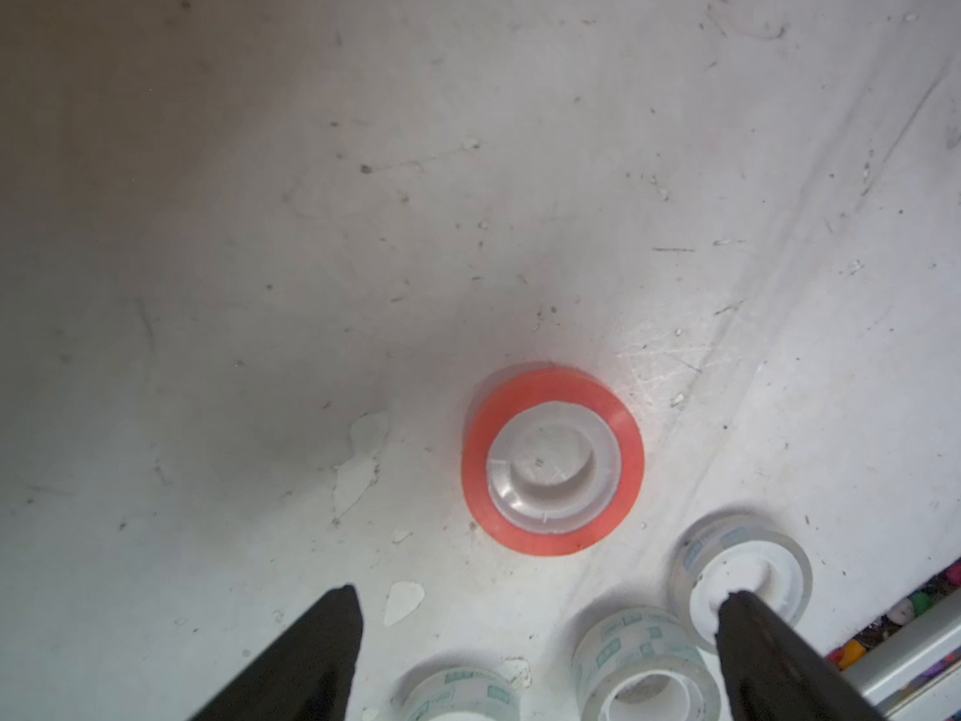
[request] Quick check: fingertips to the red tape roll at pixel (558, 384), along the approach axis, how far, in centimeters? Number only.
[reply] 4.7
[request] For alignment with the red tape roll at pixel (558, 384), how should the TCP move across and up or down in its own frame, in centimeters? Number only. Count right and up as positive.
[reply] (0.3, 2.8)
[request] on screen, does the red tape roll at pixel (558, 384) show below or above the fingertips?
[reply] above
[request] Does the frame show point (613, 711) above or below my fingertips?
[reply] below
